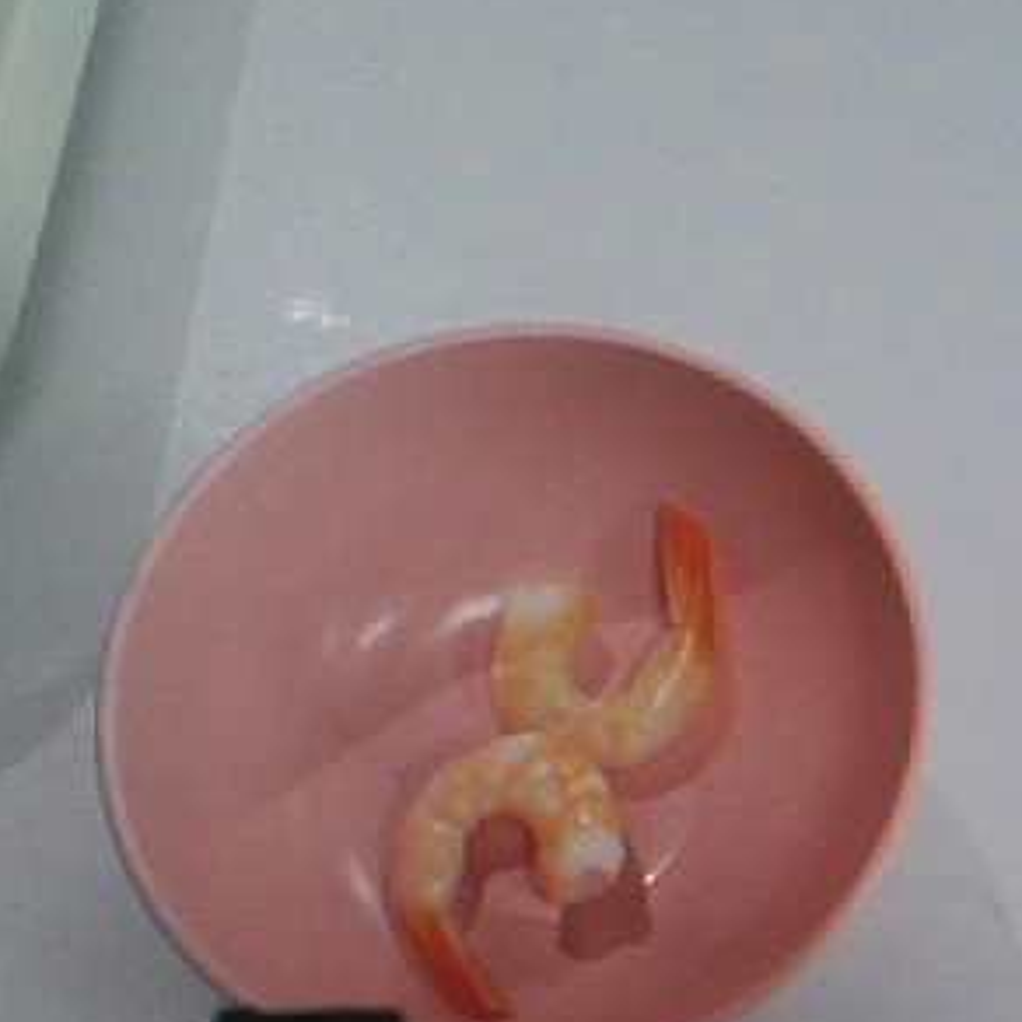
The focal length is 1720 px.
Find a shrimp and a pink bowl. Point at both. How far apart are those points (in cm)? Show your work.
Shrimp: pixel (540, 778), depth ≈ 31.8 cm
Pink bowl: pixel (299, 645), depth ≈ 31.7 cm
Offset across the image ≈ 5.1 cm
Depth offset = 31.8 - 31.7 = 0.1 cm
Straight-line distance = √(offset across the image² + depth offset²) = √(5.1² + 0.1²) = 5.1 cm
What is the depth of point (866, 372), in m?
0.38
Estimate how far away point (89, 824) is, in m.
0.33
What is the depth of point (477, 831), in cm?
31.4
